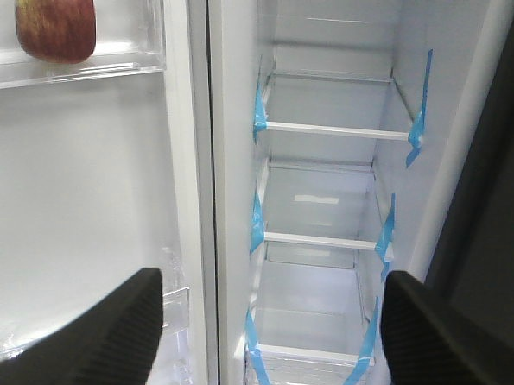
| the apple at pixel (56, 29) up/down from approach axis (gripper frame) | up: 7.0 cm |
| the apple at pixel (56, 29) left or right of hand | left |
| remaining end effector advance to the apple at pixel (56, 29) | 27.5 cm |
